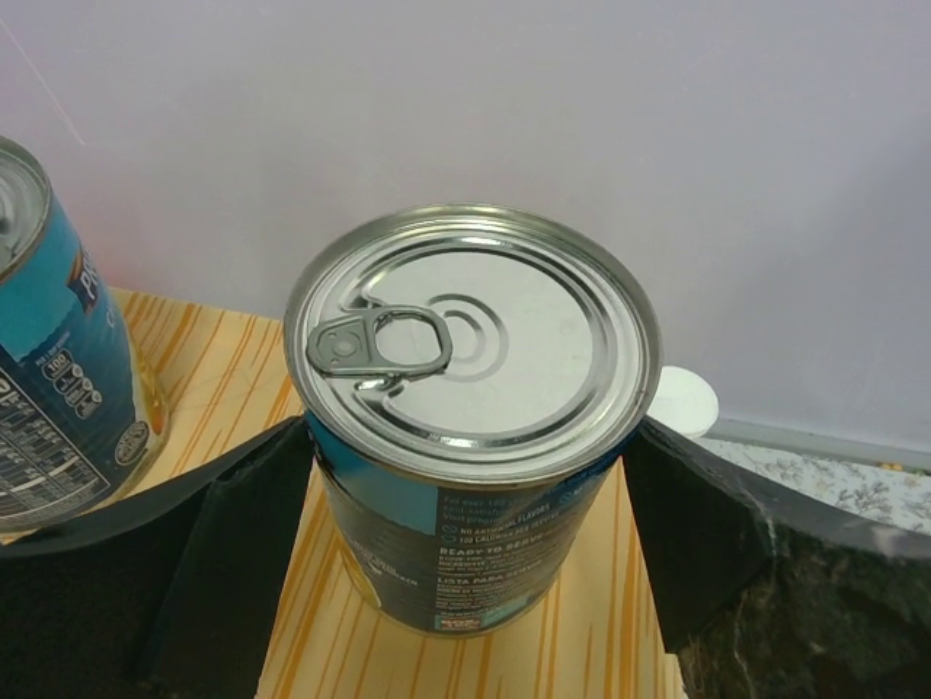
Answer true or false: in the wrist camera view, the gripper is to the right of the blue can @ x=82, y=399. true
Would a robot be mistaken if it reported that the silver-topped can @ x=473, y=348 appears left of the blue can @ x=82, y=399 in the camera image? yes
